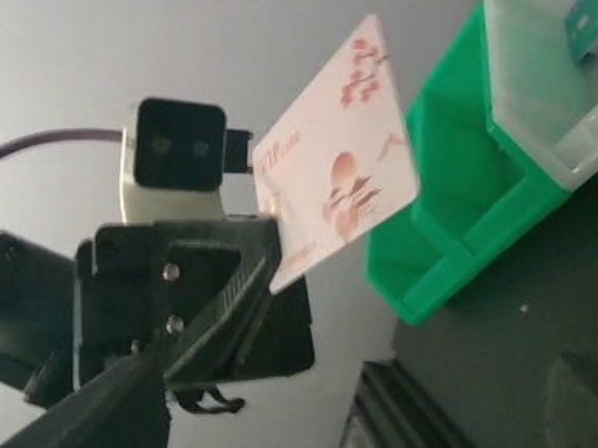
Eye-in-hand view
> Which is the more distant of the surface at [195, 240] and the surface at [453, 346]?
the surface at [453, 346]
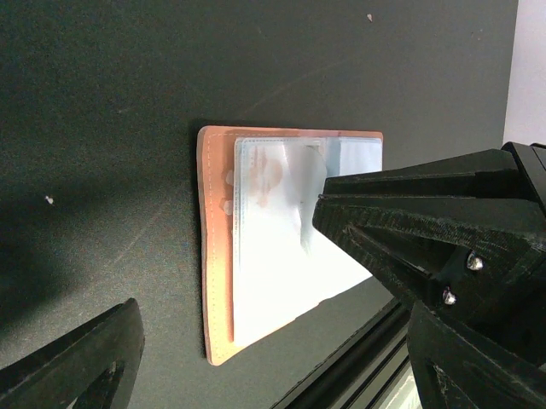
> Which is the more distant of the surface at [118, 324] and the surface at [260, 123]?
the surface at [260, 123]
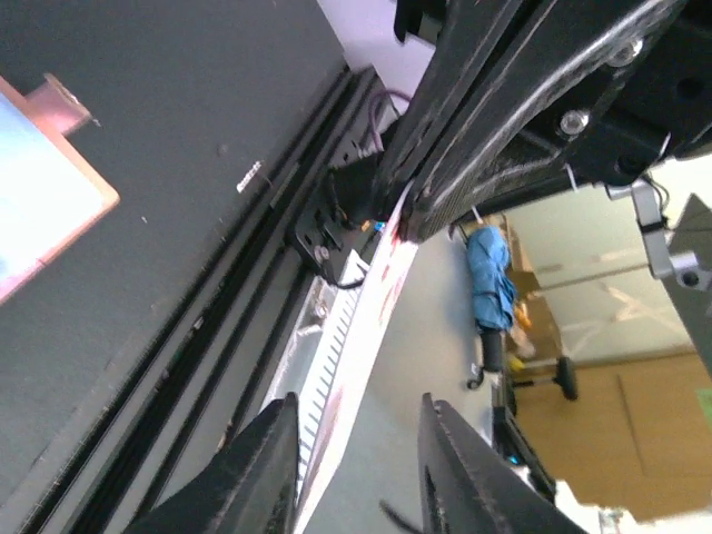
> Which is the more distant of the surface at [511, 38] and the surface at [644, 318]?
the surface at [644, 318]
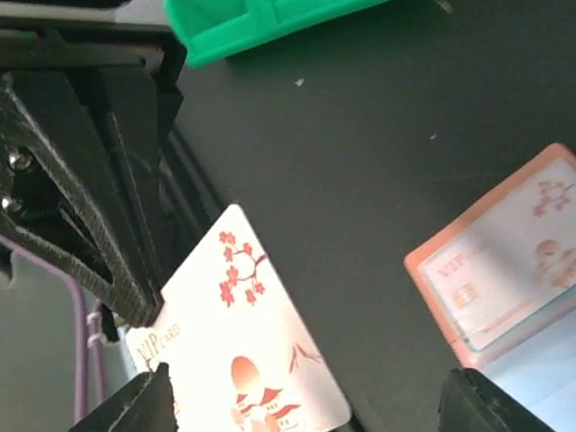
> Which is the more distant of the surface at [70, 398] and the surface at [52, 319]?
the surface at [52, 319]
